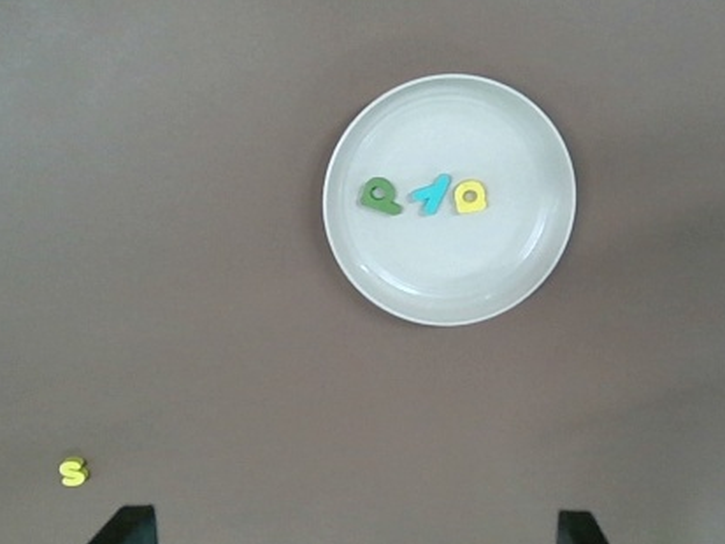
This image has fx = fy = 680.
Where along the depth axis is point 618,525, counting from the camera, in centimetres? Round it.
That's 64 cm.
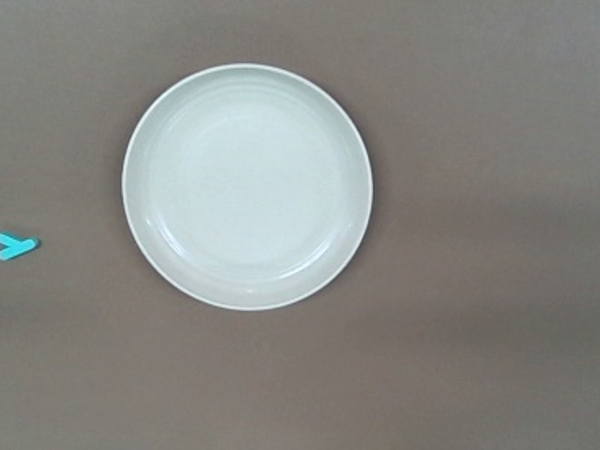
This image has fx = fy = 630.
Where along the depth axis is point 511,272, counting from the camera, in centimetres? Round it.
That's 55 cm.
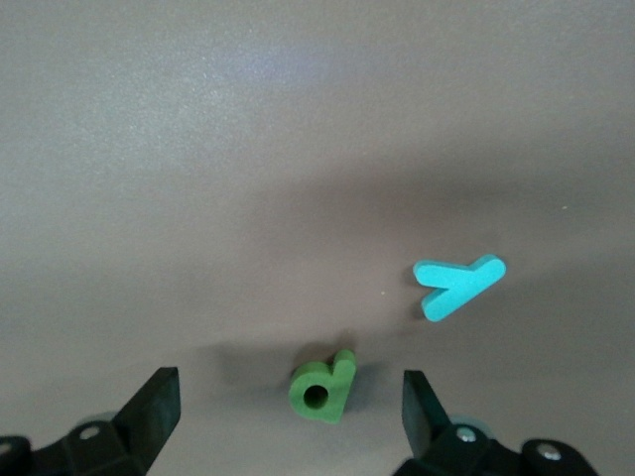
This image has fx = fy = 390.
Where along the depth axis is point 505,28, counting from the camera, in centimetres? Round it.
That's 13 cm.
